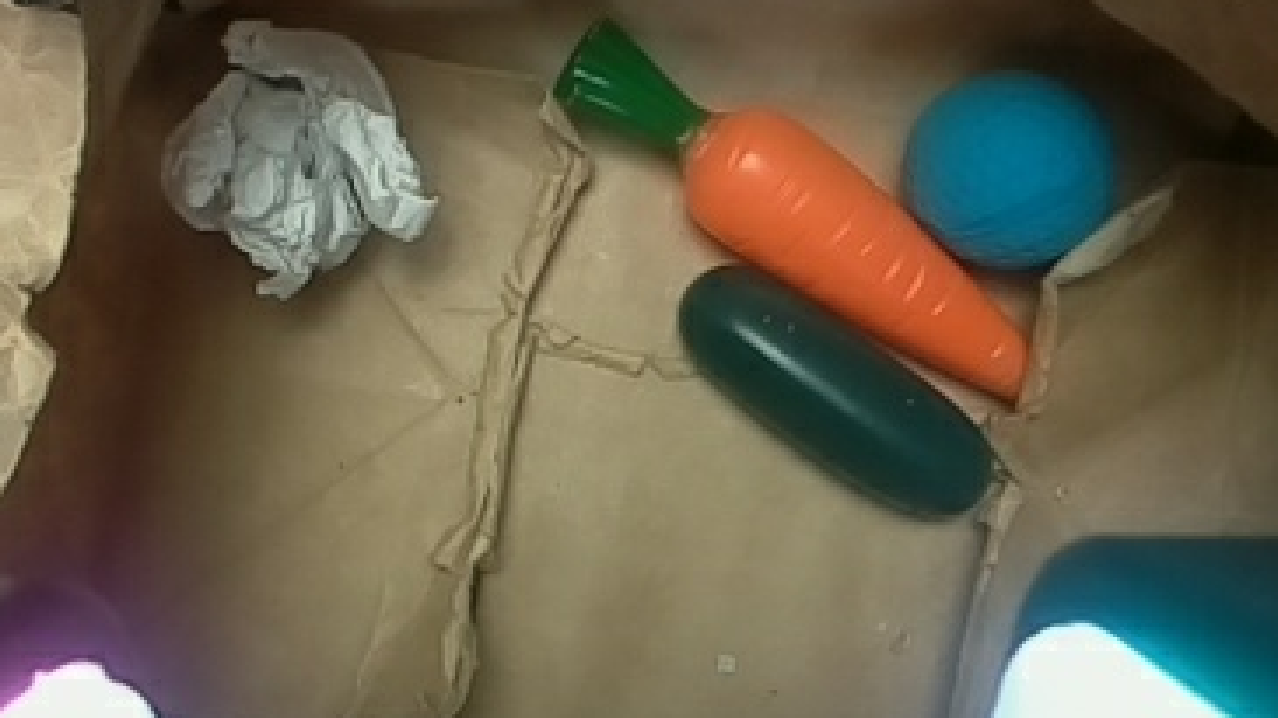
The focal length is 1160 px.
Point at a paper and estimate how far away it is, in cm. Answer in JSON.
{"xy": [288, 162], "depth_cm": 21.1}
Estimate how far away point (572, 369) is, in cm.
25.2
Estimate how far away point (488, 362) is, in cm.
24.9
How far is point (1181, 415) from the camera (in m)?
0.240
